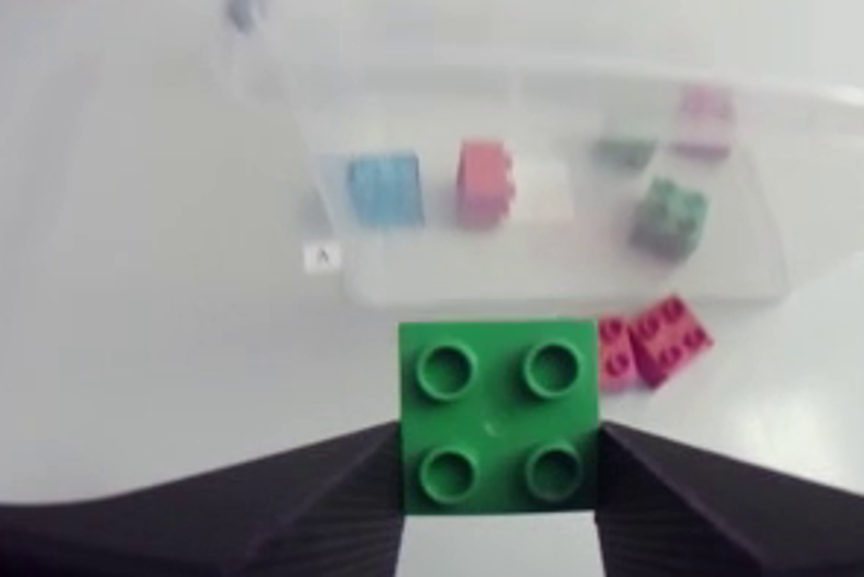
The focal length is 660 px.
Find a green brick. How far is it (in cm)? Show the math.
Pixel: (499, 402)
Endpoints: (403, 419), (597, 415)
Apparent size = √((597 - 403)² + (419 - 415)²) = 194 px
Real size ≈ 3.0 cm
Distance = focal length · real size / apparent size = 660 · 3.0 / 194 = 10.2 cm
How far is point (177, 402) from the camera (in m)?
0.263
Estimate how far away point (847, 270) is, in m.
0.349
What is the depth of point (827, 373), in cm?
31.4
